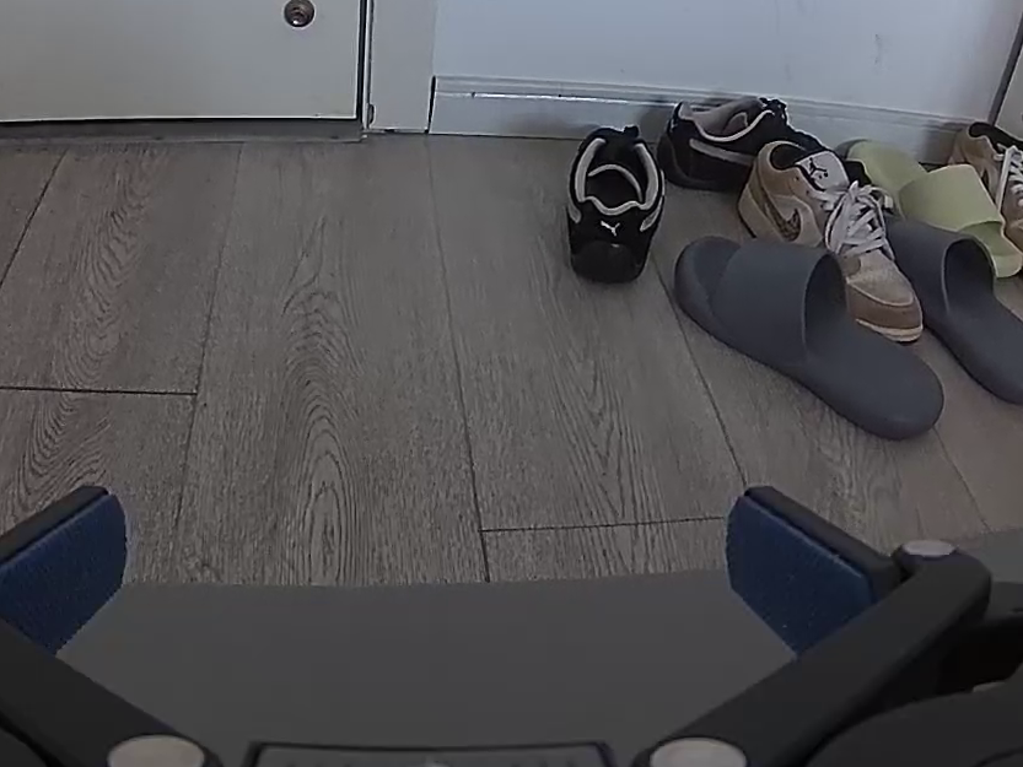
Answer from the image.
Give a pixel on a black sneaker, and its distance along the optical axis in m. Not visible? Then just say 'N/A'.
(614, 206), 0.582 m
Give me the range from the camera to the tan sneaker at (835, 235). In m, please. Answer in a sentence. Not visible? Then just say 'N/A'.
I'd estimate 0.533 m.
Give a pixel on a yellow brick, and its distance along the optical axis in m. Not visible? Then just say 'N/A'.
N/A
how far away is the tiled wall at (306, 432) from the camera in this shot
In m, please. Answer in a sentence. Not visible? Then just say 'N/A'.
N/A
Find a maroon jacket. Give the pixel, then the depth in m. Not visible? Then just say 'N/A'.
N/A
